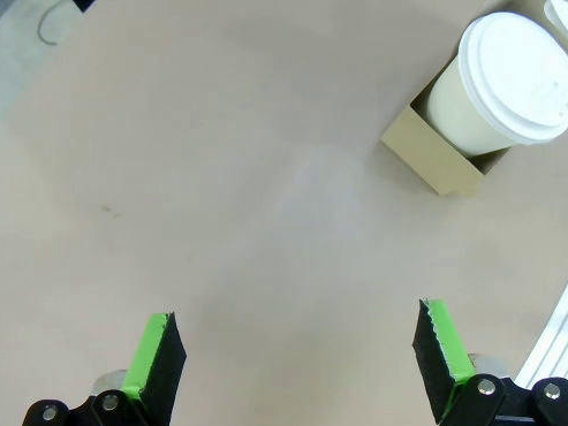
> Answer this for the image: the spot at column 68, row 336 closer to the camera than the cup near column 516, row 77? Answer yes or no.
no
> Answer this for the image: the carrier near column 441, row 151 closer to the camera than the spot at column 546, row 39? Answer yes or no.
no
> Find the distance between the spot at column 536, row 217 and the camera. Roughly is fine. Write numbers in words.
thirty-nine centimetres
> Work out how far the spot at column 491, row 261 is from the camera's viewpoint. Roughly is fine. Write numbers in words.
thirty-eight centimetres
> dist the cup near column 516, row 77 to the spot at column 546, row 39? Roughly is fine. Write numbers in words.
four centimetres
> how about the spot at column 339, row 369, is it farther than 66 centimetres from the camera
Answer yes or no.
no
